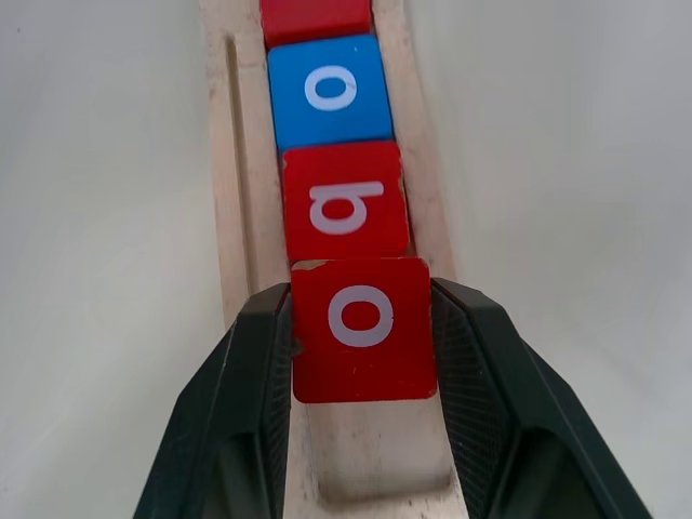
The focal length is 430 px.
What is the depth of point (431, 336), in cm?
9.4
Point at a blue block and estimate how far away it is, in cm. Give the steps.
Position in the image: (330, 100)
Edges: (271, 99), (385, 86)
Size in pixels = sqrt((385 - 271)^2 + (99 - 86)^2) = 115 px
Physical size: about 3.4 cm
Depth = focal length * physical size / size in pixels = 430 * 3.4 / 115 = 12.7 cm
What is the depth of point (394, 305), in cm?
9.4
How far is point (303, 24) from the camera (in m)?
0.13
